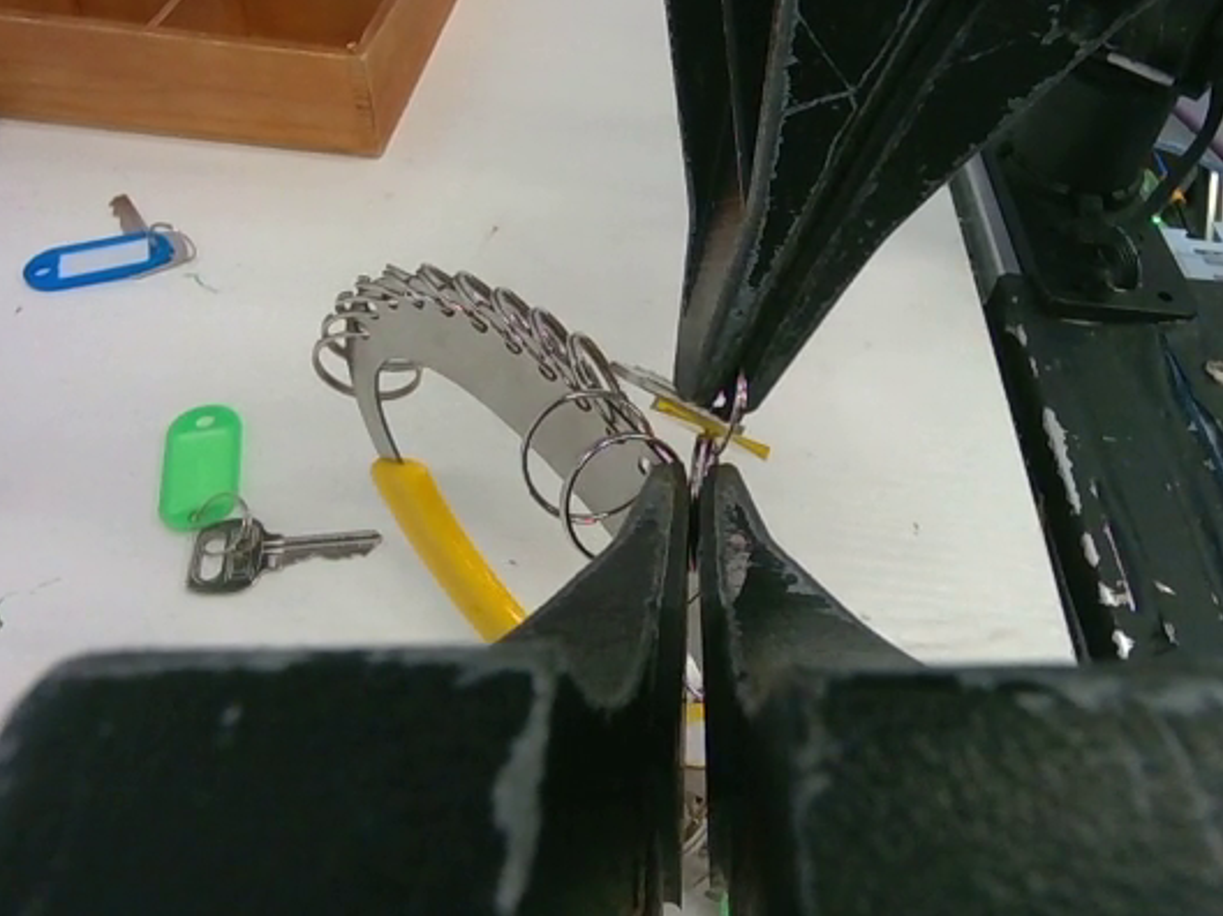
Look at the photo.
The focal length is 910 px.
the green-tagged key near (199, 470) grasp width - 2.3 cm
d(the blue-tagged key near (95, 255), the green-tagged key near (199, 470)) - 12.0 cm
